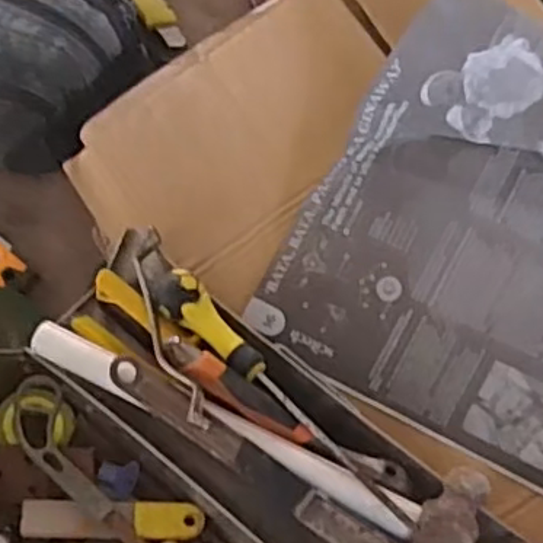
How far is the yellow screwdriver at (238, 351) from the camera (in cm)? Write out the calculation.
Edges: (146, 276), (415, 523)
Actual size across the view: about 24.6 cm
Size in the image = sqrt((415 - 146)^2 + (523 - 276)^2) = 365 px
Focal length: about 820 px
Distance from the camera = focal length * actual size / size in the image = 820 * 24.6 / 365 = 55.3 cm
